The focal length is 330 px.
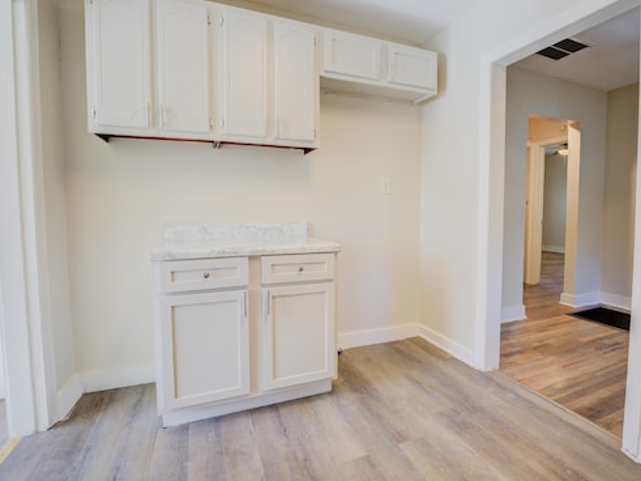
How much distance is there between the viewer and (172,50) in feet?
6.05

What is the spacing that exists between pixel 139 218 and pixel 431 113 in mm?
2255

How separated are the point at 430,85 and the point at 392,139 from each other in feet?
1.60

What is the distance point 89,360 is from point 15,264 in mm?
764

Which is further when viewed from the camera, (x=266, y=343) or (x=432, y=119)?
(x=432, y=119)

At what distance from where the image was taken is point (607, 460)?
4.54 feet

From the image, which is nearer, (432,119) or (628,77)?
(432,119)

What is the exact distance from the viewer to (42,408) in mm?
1807

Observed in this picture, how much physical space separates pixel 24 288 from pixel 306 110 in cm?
171

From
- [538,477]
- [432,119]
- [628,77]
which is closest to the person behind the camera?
[538,477]

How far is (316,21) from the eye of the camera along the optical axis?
2351mm

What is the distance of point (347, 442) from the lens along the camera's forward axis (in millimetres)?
1620

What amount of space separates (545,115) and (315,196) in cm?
266

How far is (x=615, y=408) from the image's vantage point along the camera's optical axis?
174cm

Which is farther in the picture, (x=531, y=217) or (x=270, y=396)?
(x=531, y=217)

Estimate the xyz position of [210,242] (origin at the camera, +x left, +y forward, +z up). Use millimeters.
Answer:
(674, 2171, -5)

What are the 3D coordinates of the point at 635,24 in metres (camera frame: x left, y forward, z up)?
(-2.25, 2.07, 1.54)

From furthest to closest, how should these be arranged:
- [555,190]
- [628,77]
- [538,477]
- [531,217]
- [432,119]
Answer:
[555,190] > [531,217] > [628,77] > [432,119] > [538,477]

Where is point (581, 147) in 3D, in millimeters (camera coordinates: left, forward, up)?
(-3001, 3454, 1072)

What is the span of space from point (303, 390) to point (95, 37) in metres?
2.20

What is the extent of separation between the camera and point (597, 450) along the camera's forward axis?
1448 mm

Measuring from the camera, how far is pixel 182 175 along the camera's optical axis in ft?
7.19

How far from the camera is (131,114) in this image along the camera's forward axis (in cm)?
182
